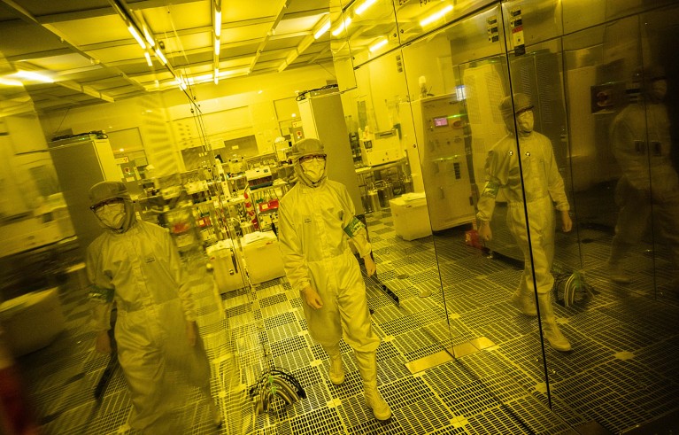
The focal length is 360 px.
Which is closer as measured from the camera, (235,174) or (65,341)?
(65,341)

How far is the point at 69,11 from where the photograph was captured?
128 inches

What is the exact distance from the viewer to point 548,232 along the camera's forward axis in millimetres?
1875

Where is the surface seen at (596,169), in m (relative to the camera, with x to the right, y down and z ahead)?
(1.26, -0.23, 1.79)

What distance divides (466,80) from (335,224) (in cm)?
121

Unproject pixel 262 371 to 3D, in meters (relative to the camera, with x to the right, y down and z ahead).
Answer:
(-0.64, 1.29, 3.04)

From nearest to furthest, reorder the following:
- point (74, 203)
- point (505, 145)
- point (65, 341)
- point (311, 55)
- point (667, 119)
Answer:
point (65, 341), point (74, 203), point (667, 119), point (505, 145), point (311, 55)

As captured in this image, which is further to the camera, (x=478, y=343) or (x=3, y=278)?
(x=478, y=343)

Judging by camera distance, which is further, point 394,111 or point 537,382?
point 394,111

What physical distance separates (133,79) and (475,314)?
237cm

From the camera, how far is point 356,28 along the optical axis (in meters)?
3.37

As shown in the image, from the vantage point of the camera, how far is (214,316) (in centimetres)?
203

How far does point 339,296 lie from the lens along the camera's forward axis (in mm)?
2475

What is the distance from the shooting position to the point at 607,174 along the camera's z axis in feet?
5.75

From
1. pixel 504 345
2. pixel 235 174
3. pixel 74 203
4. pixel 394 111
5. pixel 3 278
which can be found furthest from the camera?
pixel 235 174

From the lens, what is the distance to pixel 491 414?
2.15 m

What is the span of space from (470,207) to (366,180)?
3189 mm

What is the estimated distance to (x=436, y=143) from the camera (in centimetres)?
266

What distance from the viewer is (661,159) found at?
1587 millimetres

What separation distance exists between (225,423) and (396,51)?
270cm

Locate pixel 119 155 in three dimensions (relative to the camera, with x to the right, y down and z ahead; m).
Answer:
(-0.61, -0.17, 1.01)

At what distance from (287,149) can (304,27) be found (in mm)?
2327

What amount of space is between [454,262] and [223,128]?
28.3 ft
